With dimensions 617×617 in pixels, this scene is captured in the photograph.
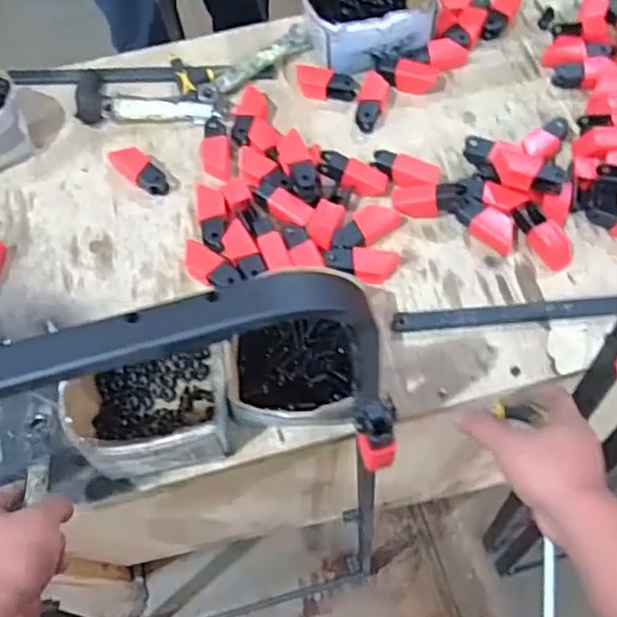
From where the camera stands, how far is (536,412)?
2.024 ft

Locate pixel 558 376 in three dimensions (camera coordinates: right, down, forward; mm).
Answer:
(275, 74, 728)

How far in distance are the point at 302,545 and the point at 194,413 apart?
81.3 cm

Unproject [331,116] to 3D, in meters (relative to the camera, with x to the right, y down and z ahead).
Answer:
(0.031, -0.263, 0.900)

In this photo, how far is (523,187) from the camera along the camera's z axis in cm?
80.3

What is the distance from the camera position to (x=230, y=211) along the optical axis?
0.814m

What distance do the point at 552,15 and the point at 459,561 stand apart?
1048 millimetres

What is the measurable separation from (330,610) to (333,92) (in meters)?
1.002

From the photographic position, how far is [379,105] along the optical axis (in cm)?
88.9

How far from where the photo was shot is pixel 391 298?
0.773m

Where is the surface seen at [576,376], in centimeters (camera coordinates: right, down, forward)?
(30.4, 7.7, 74.9)

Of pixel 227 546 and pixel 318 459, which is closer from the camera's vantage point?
pixel 318 459

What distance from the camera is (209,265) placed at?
2.553 ft

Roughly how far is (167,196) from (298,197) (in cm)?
17.7

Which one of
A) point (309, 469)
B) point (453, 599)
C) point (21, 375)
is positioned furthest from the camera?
point (453, 599)

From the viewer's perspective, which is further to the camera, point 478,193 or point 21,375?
point 478,193

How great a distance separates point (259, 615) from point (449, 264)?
0.893 meters

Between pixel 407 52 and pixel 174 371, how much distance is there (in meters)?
0.553

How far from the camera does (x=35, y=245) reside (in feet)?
2.693

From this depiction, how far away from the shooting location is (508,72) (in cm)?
95.3

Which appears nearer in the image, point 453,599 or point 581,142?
point 581,142

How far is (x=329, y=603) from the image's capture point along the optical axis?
1340mm

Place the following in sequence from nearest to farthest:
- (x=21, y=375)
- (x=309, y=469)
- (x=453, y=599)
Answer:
(x=21, y=375), (x=309, y=469), (x=453, y=599)
